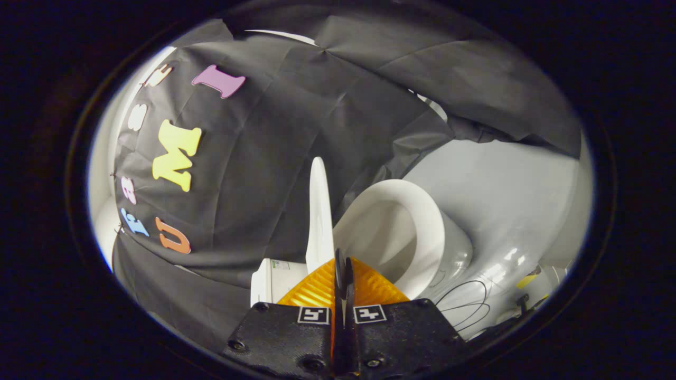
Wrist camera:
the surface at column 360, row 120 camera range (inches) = 35.0
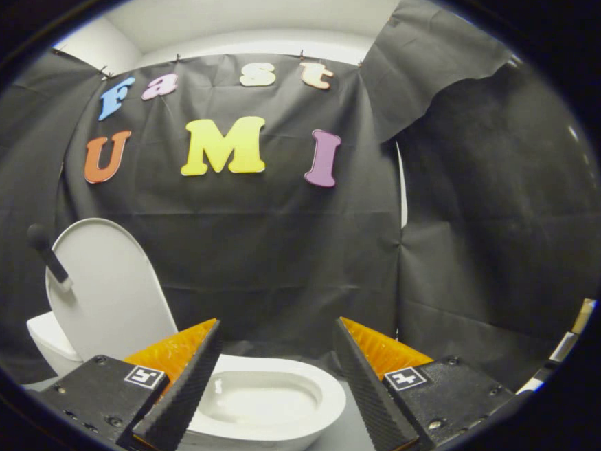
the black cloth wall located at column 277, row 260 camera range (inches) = 41.0
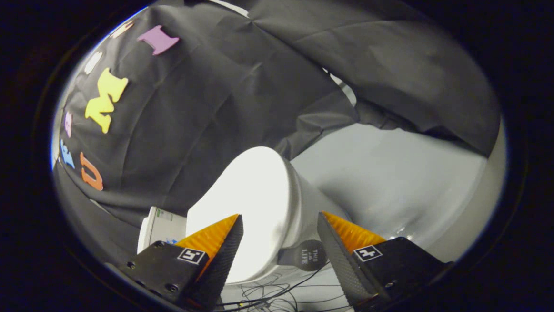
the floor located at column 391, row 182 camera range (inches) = 18.2
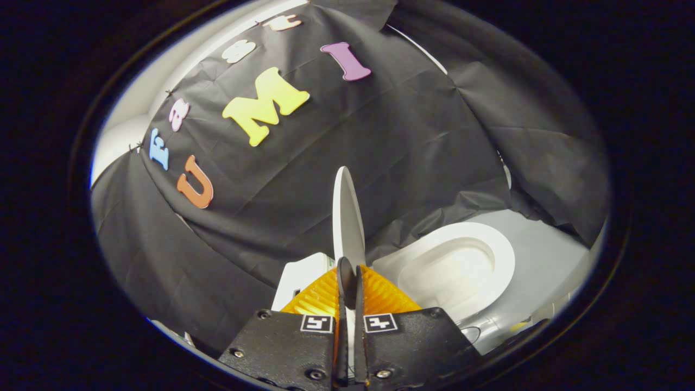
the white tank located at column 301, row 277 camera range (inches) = 19.2
